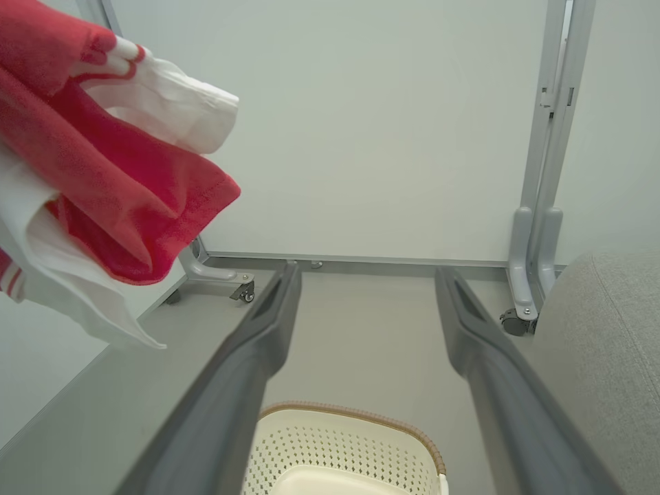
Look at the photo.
real distance the spot at (319, 326) to the spot at (421, 147) (mm)	510
the spot at (319, 326) distance from viewpoint (mm)	872
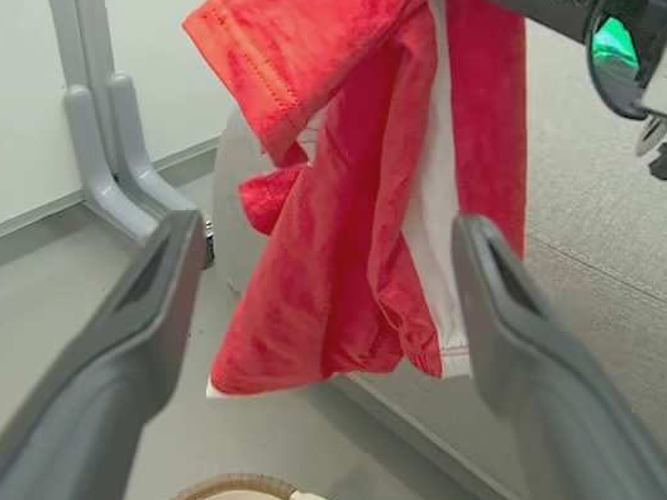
real distance the spot at (242, 452) to the spot at (208, 348) (mm)	145
the spot at (319, 468) distance from viewpoint (mm)	657
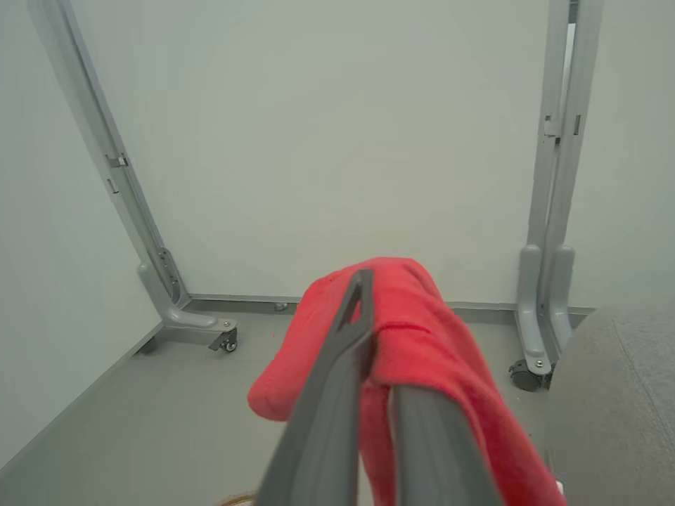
real distance the spot at (297, 440) to the spot at (550, 70) (mm)	725
the spot at (506, 152) distance from viewpoint (mm)	646
